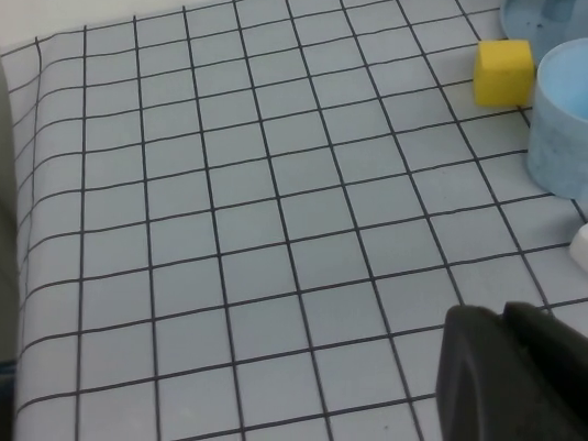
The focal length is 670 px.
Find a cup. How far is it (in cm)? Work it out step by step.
Location: (561, 133)
Opposite edges: (557, 45), (557, 196)
Size in the image = 196 - 45 = 151 px
Real size ≈ 10.7 cm
Depth = focal length · real size / size in the image = 670 · 10.7 / 151 = 47.5 cm
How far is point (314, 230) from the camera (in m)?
0.495
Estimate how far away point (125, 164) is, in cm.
56.3
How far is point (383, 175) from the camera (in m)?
0.522
